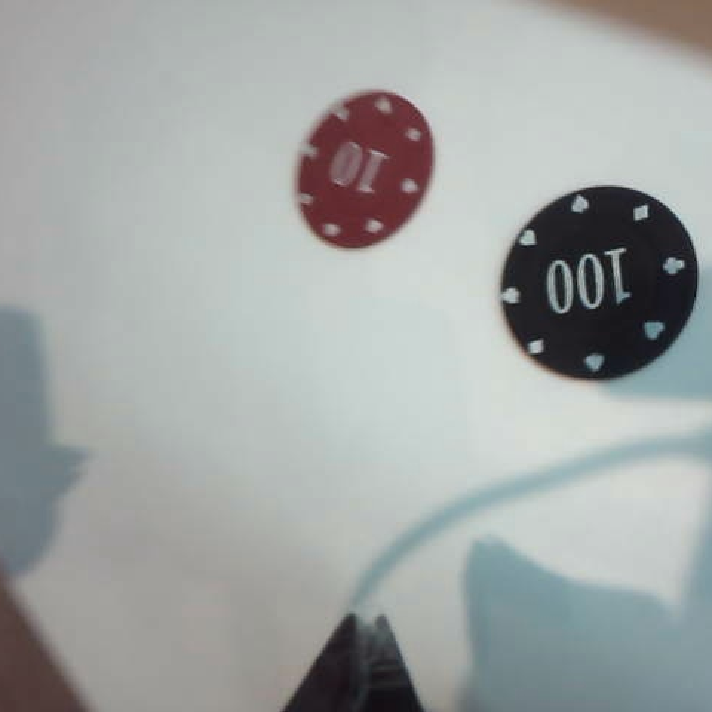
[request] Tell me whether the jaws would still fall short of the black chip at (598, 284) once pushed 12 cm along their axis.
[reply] No.
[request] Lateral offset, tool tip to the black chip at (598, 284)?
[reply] 4.1 cm to the right to line up with the black chip at (598, 284).
